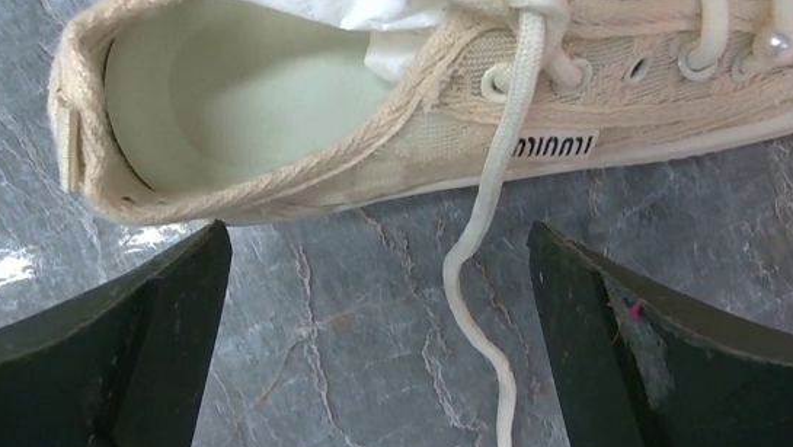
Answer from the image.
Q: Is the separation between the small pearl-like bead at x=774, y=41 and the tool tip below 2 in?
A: nope
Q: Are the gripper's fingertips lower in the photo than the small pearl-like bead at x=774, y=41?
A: yep
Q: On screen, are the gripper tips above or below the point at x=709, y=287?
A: above
